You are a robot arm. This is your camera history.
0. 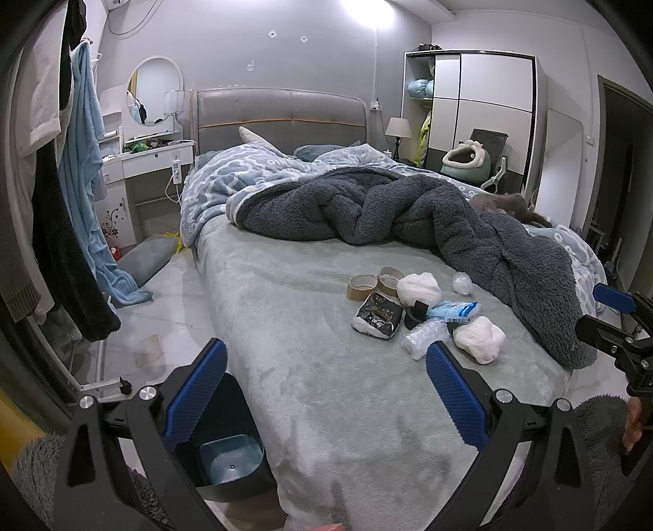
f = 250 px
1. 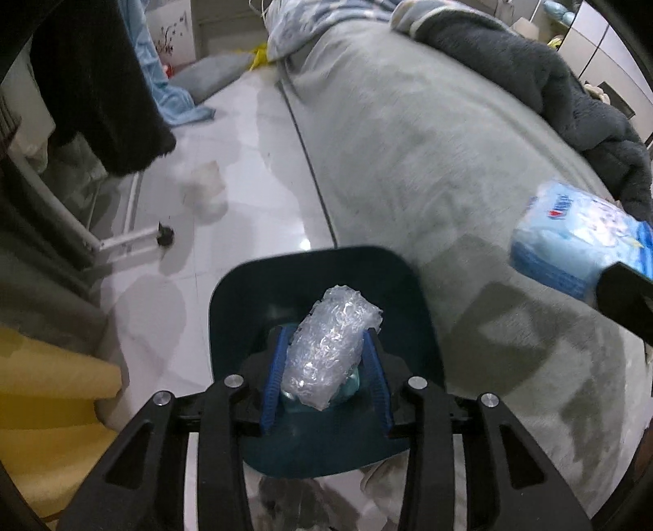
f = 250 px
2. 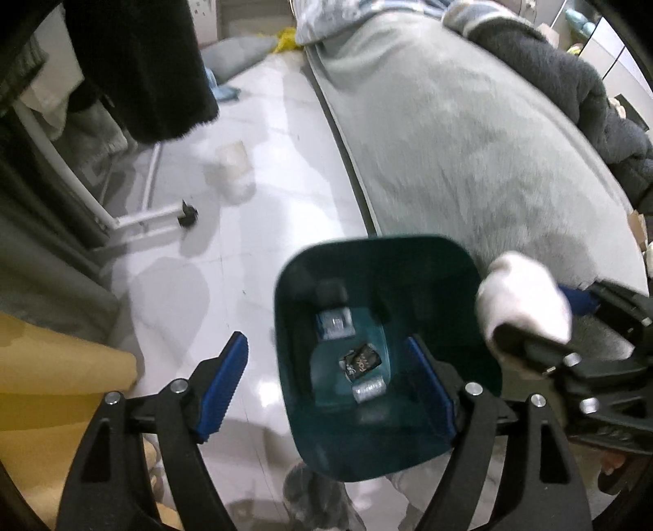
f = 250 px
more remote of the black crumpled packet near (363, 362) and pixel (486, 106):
the black crumpled packet near (363, 362)
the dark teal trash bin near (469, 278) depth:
24.7cm
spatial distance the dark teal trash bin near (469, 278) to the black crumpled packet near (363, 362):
27.1cm
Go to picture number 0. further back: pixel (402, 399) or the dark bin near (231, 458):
the dark bin near (231, 458)
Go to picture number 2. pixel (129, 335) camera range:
40.8cm
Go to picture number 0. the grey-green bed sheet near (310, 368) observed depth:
27.2cm
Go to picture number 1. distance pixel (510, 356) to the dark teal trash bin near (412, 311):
12.9cm
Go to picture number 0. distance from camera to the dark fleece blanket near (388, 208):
52.0cm
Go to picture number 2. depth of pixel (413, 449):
19.0cm
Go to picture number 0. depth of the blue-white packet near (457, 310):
29.6cm
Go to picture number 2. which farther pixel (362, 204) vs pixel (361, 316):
pixel (362, 204)
